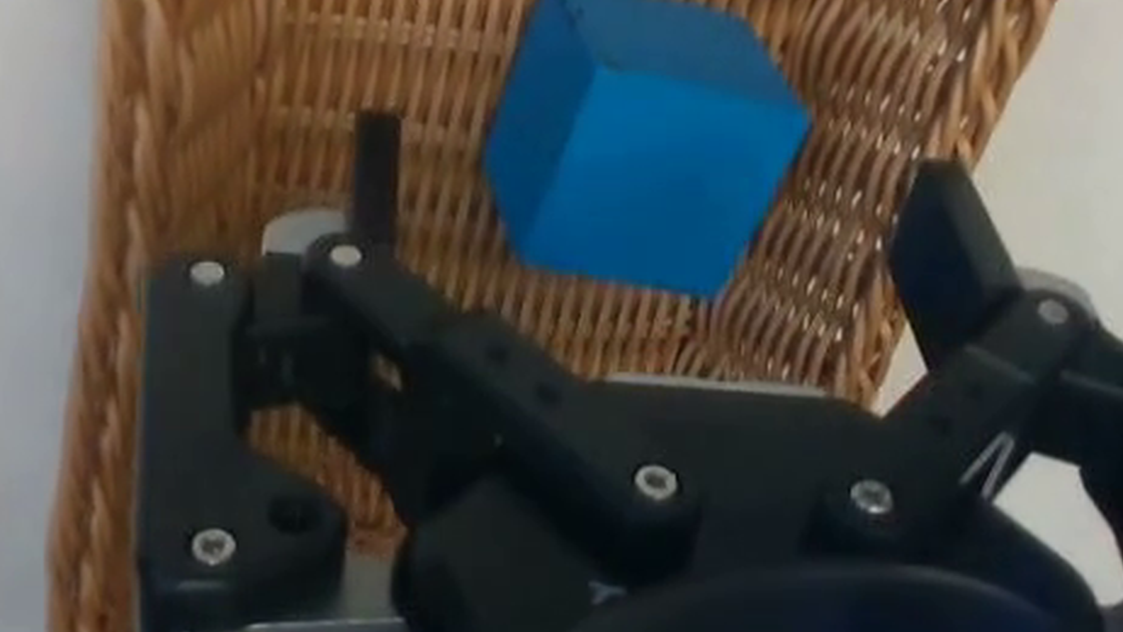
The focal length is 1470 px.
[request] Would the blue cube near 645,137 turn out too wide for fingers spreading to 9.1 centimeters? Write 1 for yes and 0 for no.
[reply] 0
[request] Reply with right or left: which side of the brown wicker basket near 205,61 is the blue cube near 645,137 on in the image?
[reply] Right
